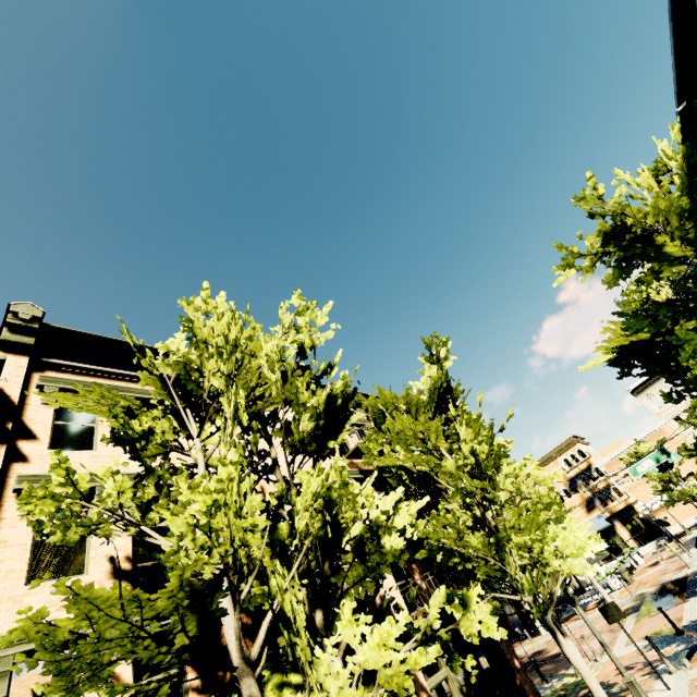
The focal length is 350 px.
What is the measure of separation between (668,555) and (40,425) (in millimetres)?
40301

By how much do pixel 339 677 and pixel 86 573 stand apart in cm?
652

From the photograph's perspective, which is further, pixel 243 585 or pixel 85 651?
pixel 243 585

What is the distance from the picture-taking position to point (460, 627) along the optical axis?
5.23 meters

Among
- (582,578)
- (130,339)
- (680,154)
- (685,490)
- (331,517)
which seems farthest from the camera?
(685,490)

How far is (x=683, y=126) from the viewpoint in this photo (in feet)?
39.6

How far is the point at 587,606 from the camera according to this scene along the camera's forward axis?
26.1m

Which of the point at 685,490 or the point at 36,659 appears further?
the point at 685,490

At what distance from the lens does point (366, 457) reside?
11.8m

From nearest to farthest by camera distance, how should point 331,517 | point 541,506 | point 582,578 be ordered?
point 331,517 < point 582,578 < point 541,506

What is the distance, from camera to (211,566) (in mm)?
4020

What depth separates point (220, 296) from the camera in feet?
28.0

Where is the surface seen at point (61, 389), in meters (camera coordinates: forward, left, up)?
(9.64, 7.94, -1.13)

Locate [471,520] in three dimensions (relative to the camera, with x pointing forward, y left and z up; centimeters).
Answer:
(1106, -389, -544)

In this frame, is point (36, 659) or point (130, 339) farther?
point (130, 339)

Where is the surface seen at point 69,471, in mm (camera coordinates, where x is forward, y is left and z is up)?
(4438, 3557, -1560)

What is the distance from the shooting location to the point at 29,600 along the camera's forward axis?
21.2 feet

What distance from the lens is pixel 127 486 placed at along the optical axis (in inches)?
189

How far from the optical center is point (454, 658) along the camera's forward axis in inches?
200

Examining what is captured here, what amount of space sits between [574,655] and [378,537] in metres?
7.79

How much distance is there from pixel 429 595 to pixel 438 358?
8.56 metres

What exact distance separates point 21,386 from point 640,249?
53.4ft

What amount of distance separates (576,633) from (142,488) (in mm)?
27217
